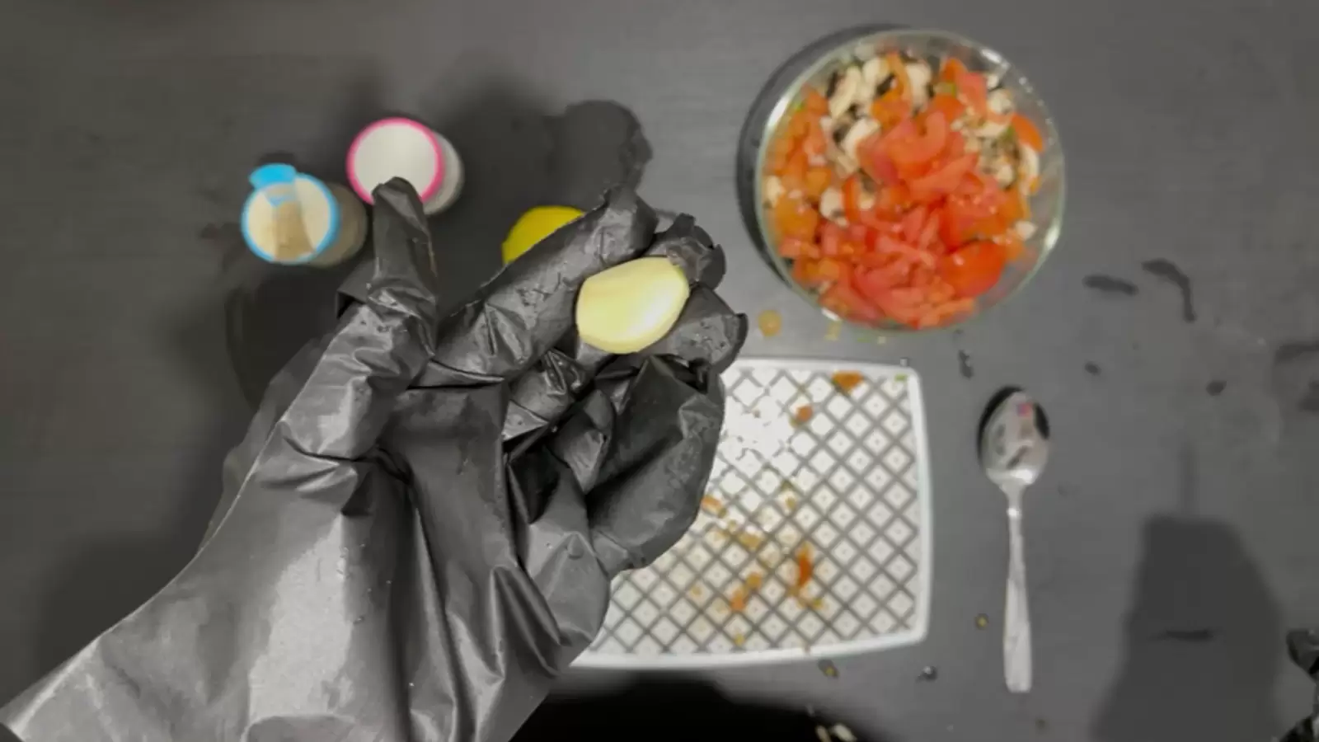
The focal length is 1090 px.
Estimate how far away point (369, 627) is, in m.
0.408
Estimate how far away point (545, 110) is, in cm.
57.6
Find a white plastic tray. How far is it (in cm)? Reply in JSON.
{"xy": [784, 515], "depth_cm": 57.7}
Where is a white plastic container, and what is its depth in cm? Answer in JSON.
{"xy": [318, 221], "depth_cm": 52.4}
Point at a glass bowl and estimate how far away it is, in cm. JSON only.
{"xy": [922, 48], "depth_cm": 55.5}
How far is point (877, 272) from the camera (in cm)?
53.1
